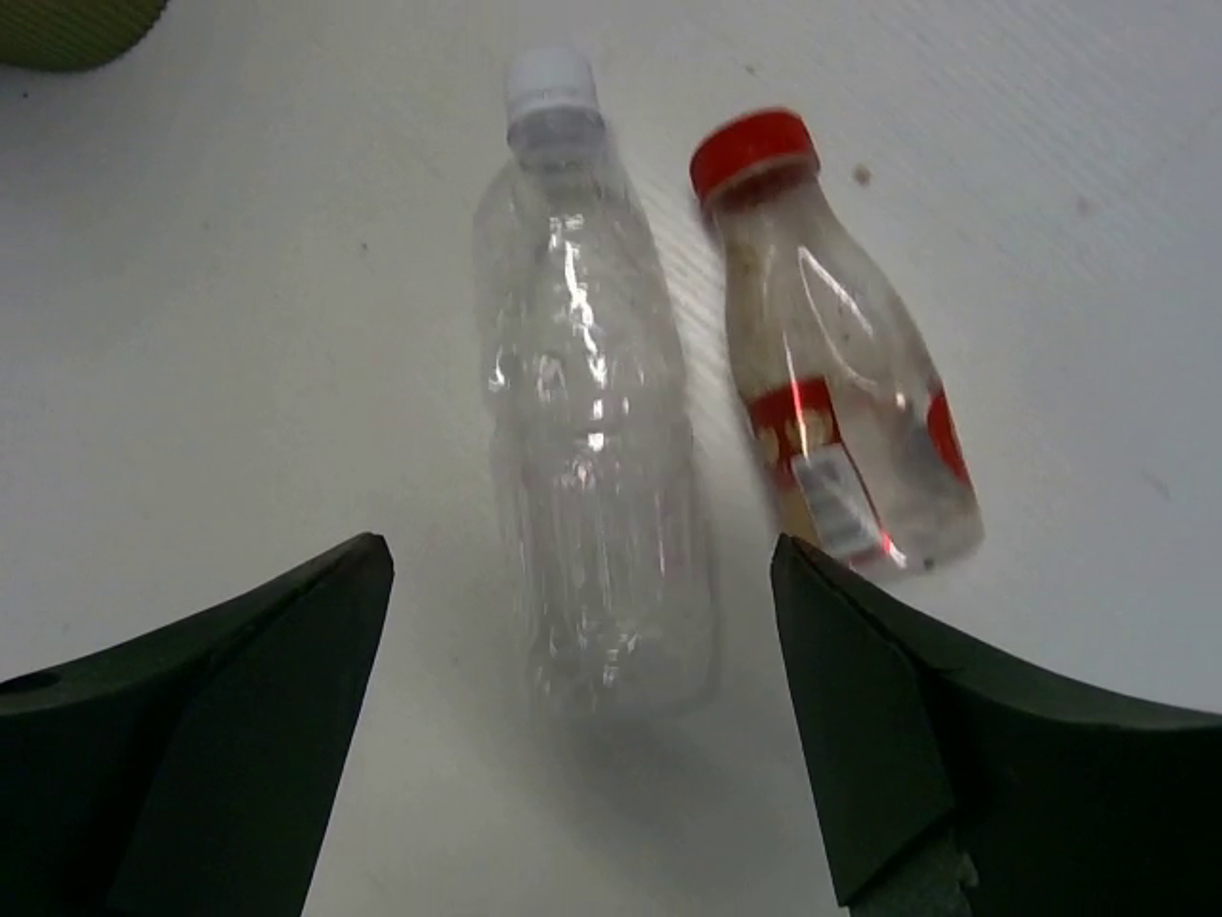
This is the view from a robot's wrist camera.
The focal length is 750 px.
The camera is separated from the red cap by 22.8 cm.
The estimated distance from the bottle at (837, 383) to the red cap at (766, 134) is 8.0 cm.
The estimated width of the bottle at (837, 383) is 5.5 cm.
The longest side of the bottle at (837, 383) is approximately 14.5 cm.
